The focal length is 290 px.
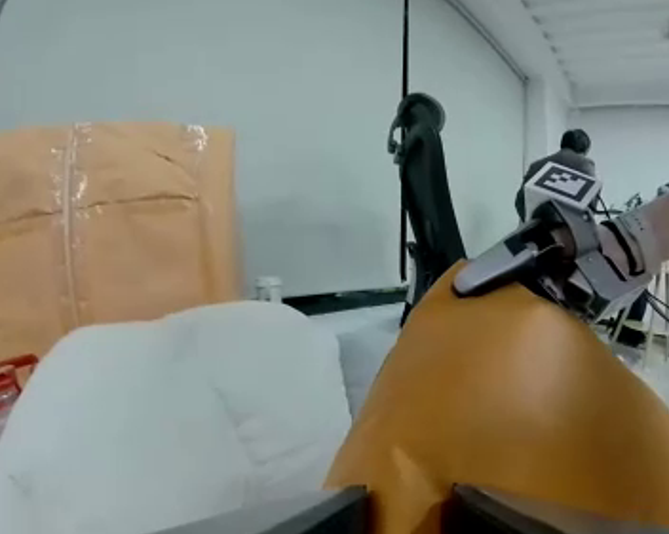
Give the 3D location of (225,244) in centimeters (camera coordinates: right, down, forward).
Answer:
(-28.6, -6.6, 78.3)

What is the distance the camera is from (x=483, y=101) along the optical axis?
194.2 cm

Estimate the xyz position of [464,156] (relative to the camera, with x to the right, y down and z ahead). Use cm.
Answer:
(81.8, -77.3, 180.5)

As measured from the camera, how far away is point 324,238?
4.028ft

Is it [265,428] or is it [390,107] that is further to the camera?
[390,107]

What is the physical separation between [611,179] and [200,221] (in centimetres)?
351.1

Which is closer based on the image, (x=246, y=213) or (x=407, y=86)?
(x=246, y=213)

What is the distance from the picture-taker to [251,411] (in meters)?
0.32

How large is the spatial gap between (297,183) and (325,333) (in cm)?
81.8

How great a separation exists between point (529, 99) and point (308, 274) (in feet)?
9.37

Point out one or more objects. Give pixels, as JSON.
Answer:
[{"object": "taped cardboard box", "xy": [31, 267]}]

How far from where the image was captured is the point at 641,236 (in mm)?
193

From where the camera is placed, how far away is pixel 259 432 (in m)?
0.31

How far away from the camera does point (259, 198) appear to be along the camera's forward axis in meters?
1.08

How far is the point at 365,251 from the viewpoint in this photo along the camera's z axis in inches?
53.07

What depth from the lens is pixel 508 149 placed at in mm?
2204

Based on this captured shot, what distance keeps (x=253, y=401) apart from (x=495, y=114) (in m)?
2.60

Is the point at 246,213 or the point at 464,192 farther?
the point at 464,192
